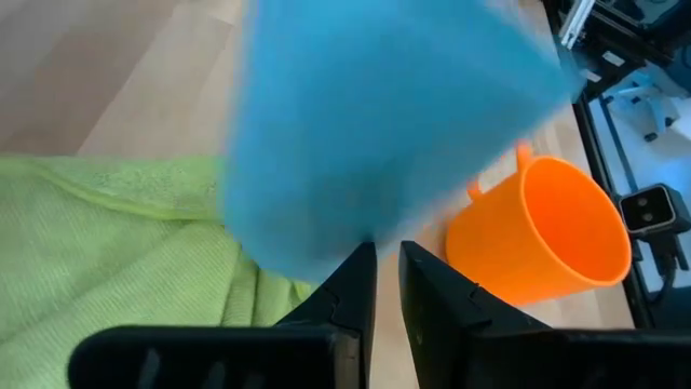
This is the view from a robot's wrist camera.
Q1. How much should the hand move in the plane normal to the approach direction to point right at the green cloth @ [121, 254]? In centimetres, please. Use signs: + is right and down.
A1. [-12.7, 3.2]

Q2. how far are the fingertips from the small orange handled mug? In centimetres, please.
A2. 12.8

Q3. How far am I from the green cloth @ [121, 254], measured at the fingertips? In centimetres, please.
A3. 14.4

